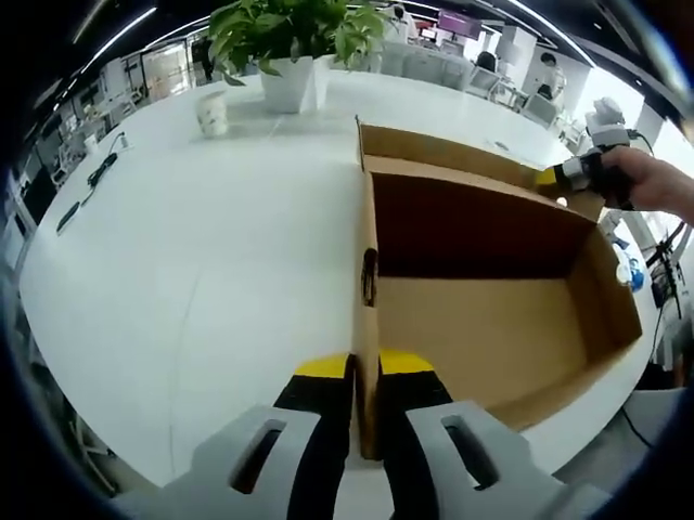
Determine whether the paper cup near column 213, row 112 is positioned at a distance of less than 20 centimeters from the camera.
No
From the camera's viewpoint, is the open brown cardboard shoe box near column 488, row 314 closer in than the surface at column 317, row 80?
Yes
Roughly how far is the surface at column 512, row 104 from the open brown cardboard shoe box near column 488, row 314 in the actual scene?
Around 437.7 centimeters
I want to know how far the paper cup near column 213, row 112 is from the surface at column 315, row 285.
Around 37.3 centimeters
Find the distance between the surface at column 315, row 285 and the camera.
Around 18.9 centimeters
